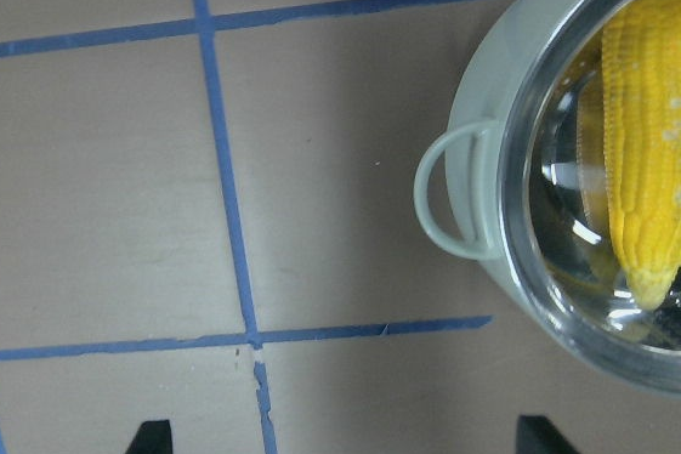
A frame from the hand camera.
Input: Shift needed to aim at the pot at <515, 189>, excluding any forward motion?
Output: Right 3.7 inches and up 2.5 inches
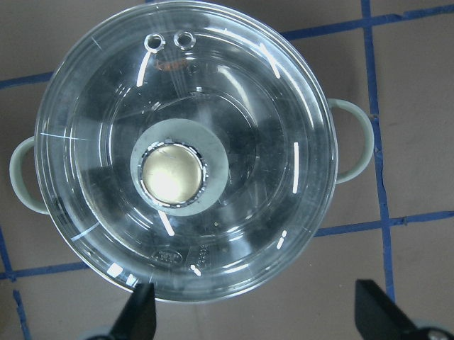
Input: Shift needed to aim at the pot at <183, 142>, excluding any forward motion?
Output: Left 1.6 inches and up 2.7 inches
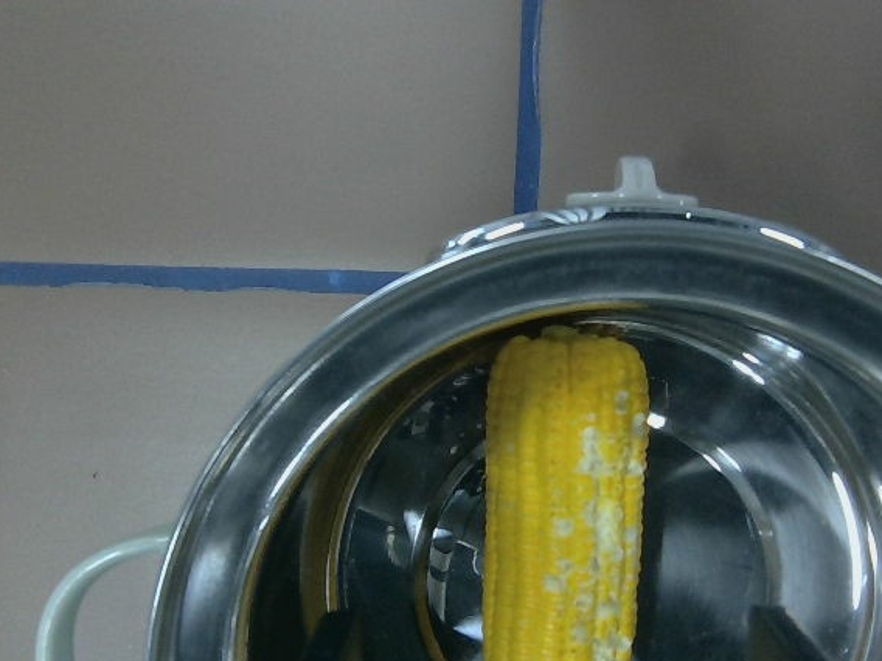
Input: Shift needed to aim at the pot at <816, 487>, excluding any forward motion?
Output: Right 3.8 inches and up 0.4 inches
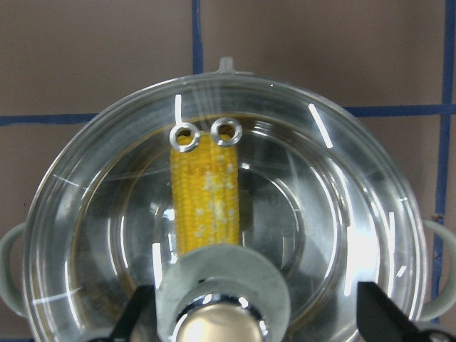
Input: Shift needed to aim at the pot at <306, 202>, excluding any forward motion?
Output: Right 2.2 inches and up 0.6 inches
